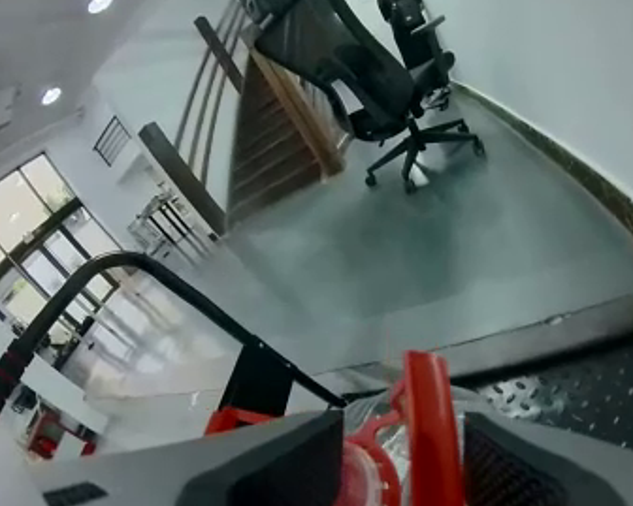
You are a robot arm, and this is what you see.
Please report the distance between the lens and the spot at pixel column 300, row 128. Roughly 89.3 in.
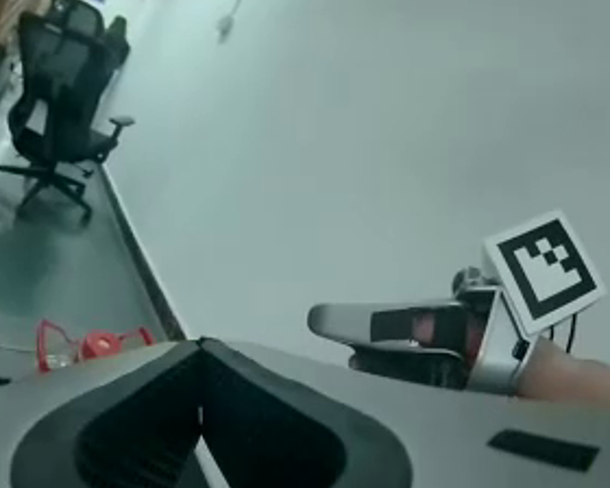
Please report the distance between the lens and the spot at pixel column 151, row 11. Roughly 109.0 in.
